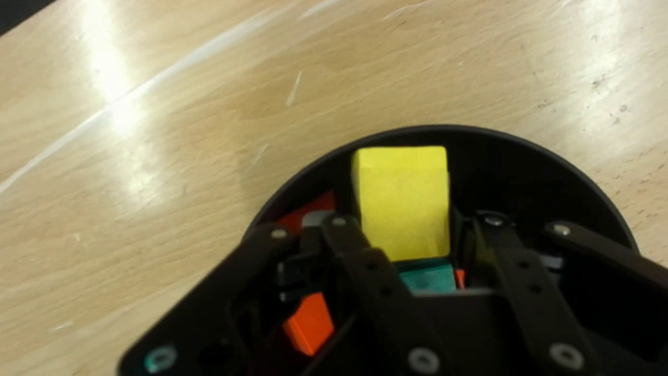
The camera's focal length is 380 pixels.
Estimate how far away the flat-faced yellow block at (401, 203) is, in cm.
15.0
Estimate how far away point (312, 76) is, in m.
0.199
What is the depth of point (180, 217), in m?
0.222
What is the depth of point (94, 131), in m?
0.213
